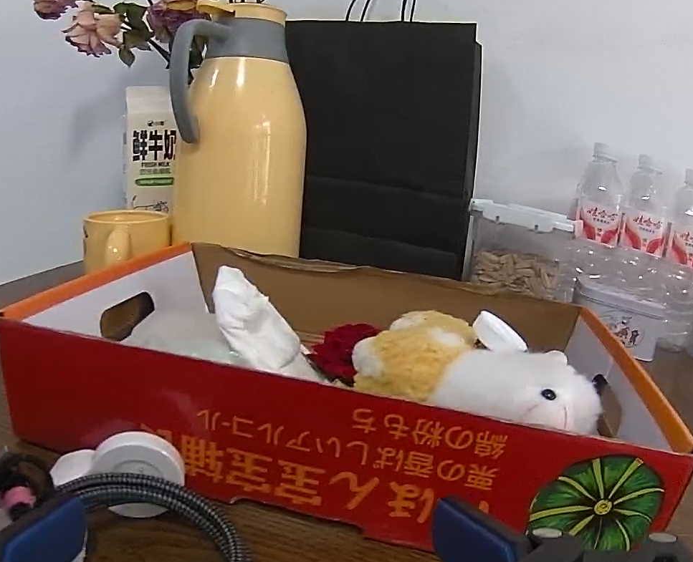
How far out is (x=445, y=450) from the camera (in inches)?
7.46

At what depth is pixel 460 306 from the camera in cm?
40.5

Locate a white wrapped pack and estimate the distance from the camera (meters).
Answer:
(256, 322), 0.291 meters

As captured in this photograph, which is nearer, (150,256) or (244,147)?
(150,256)

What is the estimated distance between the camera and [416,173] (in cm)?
59.3

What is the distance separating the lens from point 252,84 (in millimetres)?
502

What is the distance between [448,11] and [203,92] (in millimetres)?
362

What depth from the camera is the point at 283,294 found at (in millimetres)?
432

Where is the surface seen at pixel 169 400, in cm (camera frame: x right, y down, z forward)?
(-7.3, 4.9, 20.7)

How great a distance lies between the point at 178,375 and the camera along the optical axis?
0.20 metres

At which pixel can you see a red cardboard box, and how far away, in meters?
(332, 451), 0.199 meters

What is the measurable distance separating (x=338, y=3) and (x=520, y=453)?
0.68m

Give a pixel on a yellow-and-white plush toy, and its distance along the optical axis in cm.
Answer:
[468, 379], 22.7 cm

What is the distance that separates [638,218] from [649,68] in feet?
0.68

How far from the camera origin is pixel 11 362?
0.728 feet

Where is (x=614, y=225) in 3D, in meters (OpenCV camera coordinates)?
(0.325, -0.078, 0.587)

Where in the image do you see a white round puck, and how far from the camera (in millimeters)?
(145, 452), 192 millimeters

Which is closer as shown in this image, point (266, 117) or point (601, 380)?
point (601, 380)

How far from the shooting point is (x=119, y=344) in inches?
8.07

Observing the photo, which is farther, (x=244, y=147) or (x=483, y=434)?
(x=244, y=147)

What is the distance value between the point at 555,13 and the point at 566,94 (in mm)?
112
